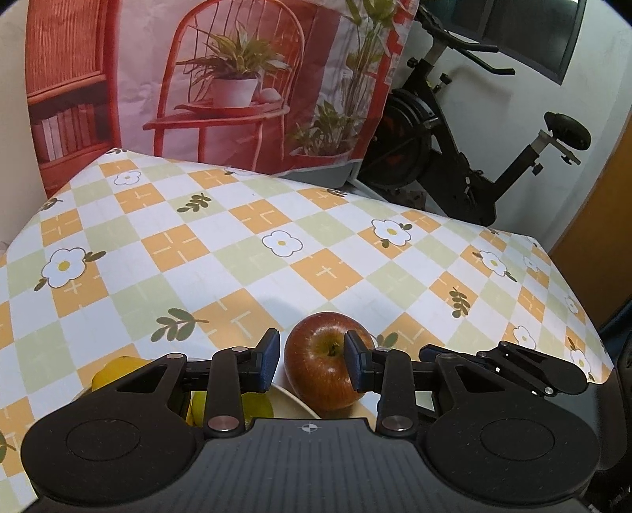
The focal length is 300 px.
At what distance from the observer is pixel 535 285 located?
38.6 cm

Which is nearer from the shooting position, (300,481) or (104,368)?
(300,481)

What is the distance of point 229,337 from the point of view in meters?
0.22

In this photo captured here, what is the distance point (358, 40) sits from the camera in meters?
0.79

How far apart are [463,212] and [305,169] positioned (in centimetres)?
68.9

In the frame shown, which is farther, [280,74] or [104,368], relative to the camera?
[280,74]

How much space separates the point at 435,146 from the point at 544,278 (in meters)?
0.95

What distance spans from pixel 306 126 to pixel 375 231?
2.368ft

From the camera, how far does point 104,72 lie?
0.40 m

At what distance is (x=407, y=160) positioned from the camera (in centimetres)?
124.1

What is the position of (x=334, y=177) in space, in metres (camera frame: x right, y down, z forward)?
(0.109, -0.392, 1.248)

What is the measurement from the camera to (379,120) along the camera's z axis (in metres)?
1.16

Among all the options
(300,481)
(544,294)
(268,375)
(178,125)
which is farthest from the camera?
(178,125)

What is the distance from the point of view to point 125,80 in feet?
1.47

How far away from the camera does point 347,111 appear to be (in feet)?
3.31

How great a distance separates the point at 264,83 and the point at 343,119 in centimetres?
41.1

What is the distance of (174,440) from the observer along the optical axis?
5.1 cm

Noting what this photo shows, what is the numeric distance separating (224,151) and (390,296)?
696 mm

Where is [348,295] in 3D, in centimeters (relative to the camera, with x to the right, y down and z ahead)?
(3.8, 2.7, 28.5)

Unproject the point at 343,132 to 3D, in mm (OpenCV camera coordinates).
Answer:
(135, -533, 1084)

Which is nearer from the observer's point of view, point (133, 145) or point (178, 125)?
point (133, 145)

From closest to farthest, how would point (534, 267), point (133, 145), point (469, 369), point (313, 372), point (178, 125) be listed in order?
point (469, 369)
point (313, 372)
point (534, 267)
point (133, 145)
point (178, 125)

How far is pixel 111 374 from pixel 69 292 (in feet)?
0.47
